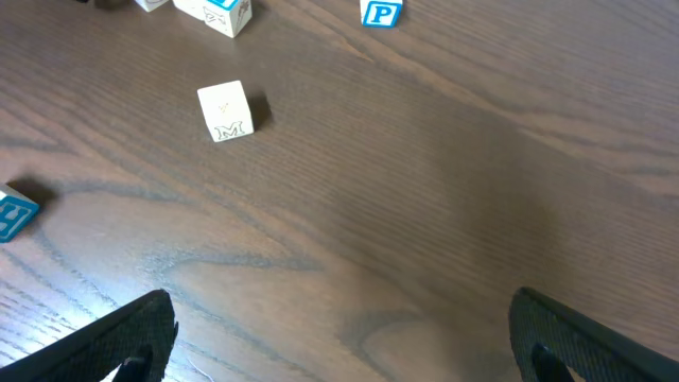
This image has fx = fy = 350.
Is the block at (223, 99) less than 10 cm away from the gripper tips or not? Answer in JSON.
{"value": false}
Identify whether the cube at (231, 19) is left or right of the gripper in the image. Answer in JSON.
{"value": "left"}
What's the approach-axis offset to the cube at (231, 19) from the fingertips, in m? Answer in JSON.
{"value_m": 0.227}
